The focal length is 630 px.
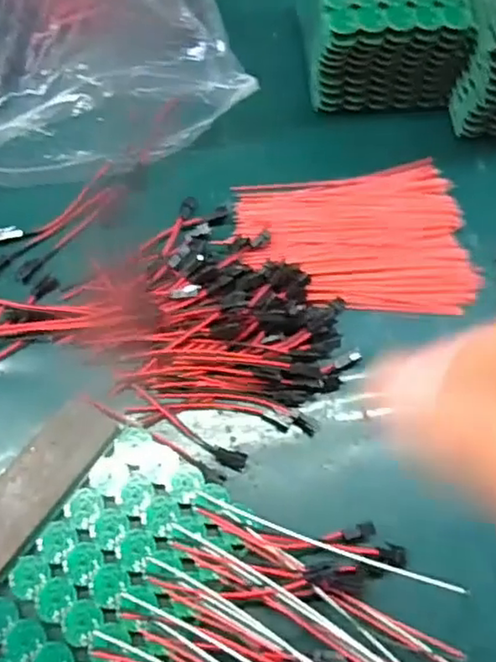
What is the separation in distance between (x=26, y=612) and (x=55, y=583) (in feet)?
0.066

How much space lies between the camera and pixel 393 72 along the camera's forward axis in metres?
0.454

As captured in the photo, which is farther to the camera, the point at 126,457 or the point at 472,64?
the point at 472,64

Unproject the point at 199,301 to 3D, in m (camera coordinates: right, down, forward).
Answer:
(-0.030, -0.018, 0.383)

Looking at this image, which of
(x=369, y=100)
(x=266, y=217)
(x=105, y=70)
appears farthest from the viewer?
(x=369, y=100)

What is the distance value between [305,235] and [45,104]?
190 millimetres

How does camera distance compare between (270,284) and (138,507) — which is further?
(270,284)

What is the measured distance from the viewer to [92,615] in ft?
1.075

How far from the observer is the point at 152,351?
0.378 m

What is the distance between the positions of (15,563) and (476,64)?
422 mm

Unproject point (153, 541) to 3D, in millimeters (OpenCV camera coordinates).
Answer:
(-52, 115, 344)

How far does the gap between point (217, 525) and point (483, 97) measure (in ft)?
1.093

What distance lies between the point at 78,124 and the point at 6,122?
0.211 ft

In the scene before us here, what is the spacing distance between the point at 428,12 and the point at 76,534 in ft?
1.284

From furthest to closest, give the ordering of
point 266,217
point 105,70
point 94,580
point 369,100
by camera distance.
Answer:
point 369,100 > point 266,217 > point 105,70 > point 94,580

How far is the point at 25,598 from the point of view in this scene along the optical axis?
0.328 metres

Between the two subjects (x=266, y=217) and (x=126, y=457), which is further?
(x=266, y=217)

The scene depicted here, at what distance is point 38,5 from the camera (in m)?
0.421

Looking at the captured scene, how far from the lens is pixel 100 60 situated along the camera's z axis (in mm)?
388

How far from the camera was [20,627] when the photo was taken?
1.061ft

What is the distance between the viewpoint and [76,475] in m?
0.352

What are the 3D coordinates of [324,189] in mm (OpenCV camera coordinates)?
(54, -100, 448)

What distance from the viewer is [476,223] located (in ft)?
1.482
